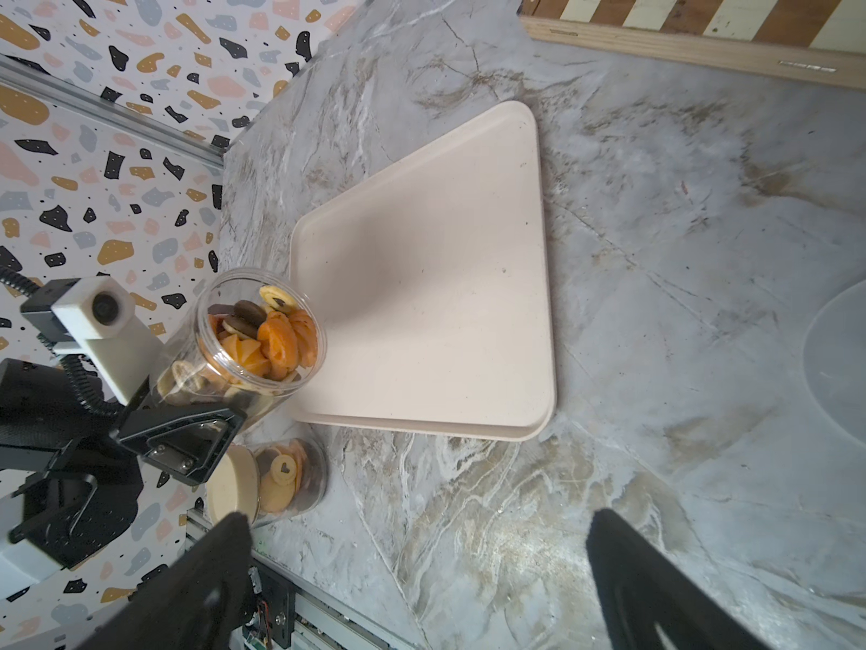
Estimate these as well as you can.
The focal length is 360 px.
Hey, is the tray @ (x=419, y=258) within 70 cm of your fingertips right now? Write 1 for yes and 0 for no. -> 1
